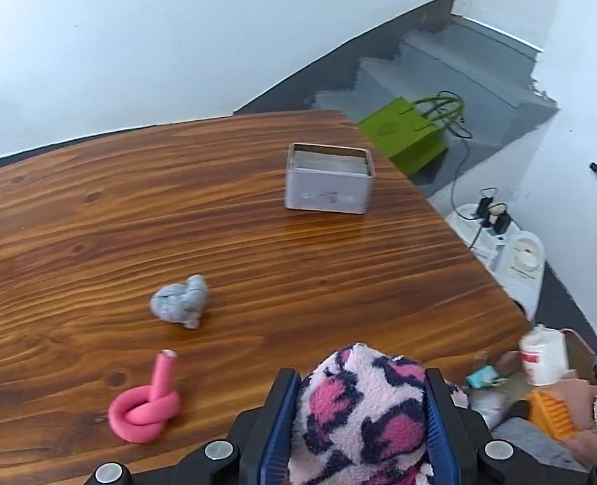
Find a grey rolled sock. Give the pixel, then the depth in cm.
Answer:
(181,302), 33.2 cm

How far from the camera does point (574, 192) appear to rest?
42.03 inches

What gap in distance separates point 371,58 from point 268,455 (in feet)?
6.746

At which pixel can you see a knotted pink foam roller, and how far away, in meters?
[147, 405], 0.263 meters

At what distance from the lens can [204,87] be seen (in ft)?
5.714

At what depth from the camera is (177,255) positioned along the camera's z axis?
16.69 inches

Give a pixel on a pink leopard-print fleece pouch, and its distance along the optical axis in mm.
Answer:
(360,433), 87 mm

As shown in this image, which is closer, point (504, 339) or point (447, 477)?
point (447, 477)

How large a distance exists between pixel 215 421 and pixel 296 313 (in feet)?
0.448

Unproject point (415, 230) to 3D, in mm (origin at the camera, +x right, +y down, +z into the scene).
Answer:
(155, -18, 484)

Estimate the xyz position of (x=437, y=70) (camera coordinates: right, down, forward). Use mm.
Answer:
(595, -795, 1503)

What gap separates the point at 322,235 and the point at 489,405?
0.909 feet

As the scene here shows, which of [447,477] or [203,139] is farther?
[203,139]

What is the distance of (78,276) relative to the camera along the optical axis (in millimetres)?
391

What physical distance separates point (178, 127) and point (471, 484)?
72.5cm

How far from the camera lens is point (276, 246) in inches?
17.47

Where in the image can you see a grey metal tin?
(330,178)

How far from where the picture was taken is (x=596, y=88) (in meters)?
0.901

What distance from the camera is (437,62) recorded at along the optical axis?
1.493 meters

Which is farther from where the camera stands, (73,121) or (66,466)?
(73,121)

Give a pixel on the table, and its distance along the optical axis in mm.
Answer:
[48, 230], 449 mm

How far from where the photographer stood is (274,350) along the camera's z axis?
1.105 ft
